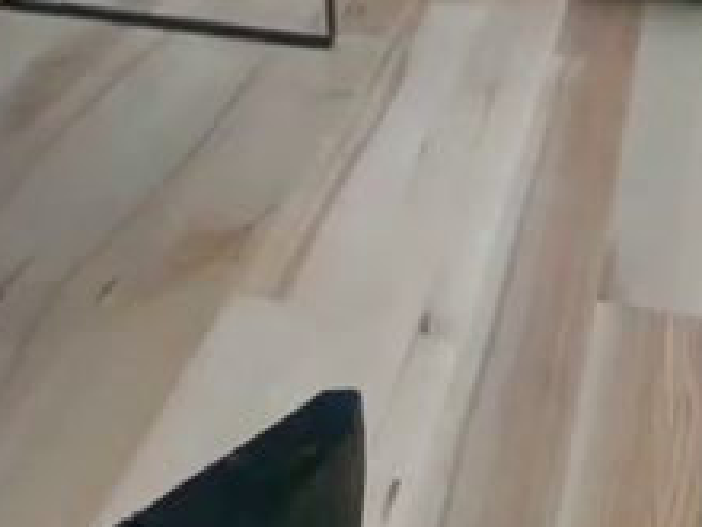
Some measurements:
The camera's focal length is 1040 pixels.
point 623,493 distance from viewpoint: 30.7 centimetres
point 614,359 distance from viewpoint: 35.2 centimetres
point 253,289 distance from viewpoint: 39.0 centimetres
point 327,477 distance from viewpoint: 8.9 centimetres
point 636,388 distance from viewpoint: 34.1 centimetres
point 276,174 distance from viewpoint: 45.0 centimetres
